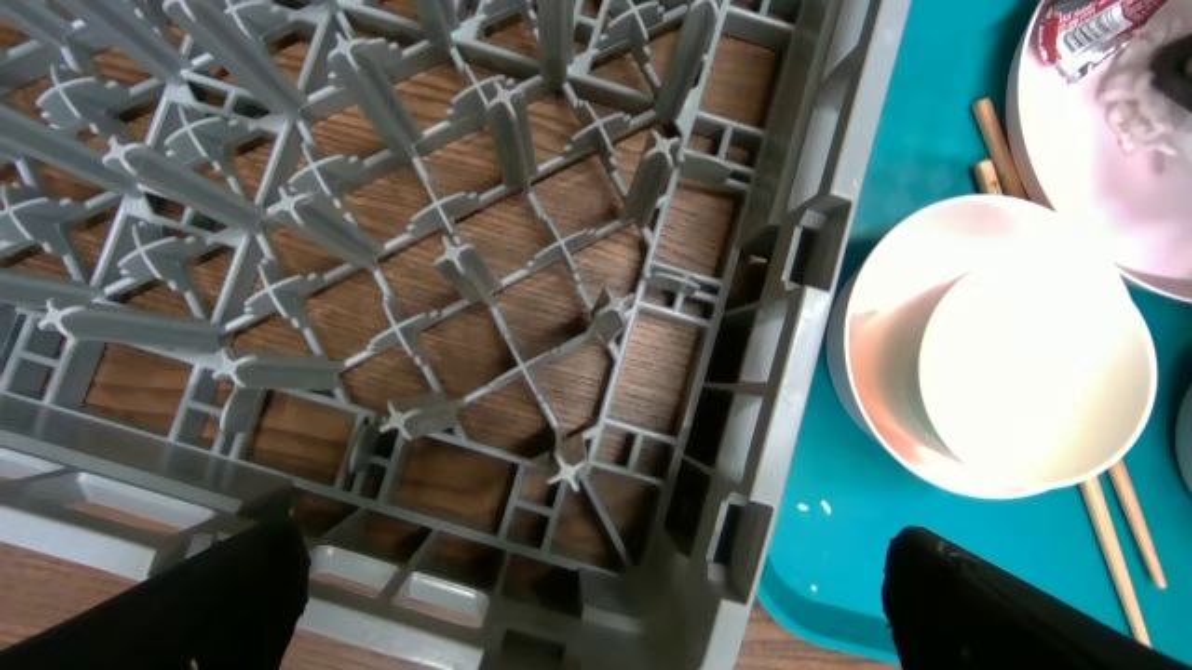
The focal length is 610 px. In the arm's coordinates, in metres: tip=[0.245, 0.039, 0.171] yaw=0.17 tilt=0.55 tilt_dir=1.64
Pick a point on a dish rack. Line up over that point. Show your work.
Dish rack: at (121, 495)
Where the gripper would land: (573, 453)
Error right in the image ≈ -0.153 m
Error up in the image ≈ -0.011 m
Image right, in the arm's axes = (cos(yaw), sin(yaw)) = (cos(0.17), sin(0.17)) = (0.986, 0.169)
Image up, in the arm's axes = (-sin(yaw), cos(yaw)) = (-0.169, 0.986)
Move = error right · image right + error up · image up = -0.153 · (0.986, 0.169) + (-0.011) · (-0.169, 0.986) = (-0.149, -0.037) m
New position = tip + move = (0.245, 0.039) + (-0.149, -0.037) = (0.096, 0.002) m
Distance to move = √((-0.149)² + (-0.037)²) = 0.154 m
Lined up before moving (within 0.02 m)? 0.154 ≥ 0.02, so no
